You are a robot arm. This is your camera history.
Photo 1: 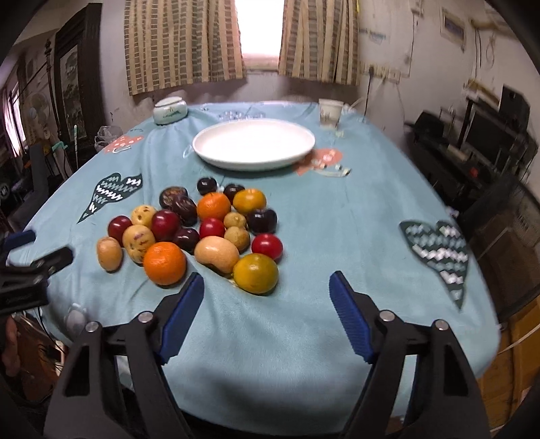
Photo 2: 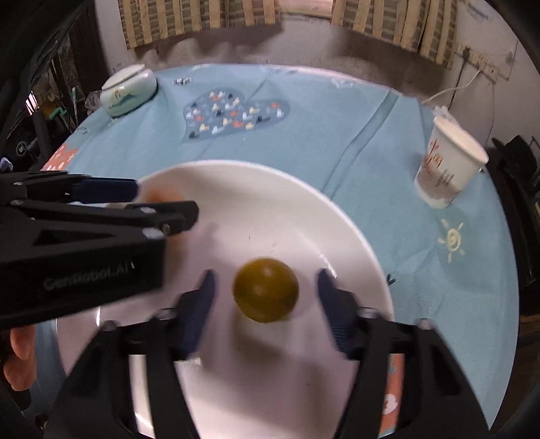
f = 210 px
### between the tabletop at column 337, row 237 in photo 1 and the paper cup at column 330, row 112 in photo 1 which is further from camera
the paper cup

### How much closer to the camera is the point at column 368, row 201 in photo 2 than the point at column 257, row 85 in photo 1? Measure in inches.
36.1 inches

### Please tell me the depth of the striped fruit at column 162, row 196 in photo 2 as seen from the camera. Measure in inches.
~6.3 inches

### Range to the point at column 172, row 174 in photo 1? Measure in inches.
~14.4 inches

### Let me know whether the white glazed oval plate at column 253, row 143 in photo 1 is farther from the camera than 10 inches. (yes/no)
yes

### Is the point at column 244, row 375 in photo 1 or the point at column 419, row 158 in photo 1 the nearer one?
the point at column 244, row 375 in photo 1

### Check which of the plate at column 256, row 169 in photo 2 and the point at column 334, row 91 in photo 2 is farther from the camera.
the point at column 334, row 91 in photo 2

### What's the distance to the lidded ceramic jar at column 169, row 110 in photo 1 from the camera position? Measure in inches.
~23.8 inches

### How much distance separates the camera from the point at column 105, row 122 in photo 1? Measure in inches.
~48.5 inches

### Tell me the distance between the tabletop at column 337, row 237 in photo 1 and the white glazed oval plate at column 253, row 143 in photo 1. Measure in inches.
~11.8 inches

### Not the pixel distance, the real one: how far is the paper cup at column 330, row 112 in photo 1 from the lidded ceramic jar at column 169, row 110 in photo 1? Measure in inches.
~21.3 inches

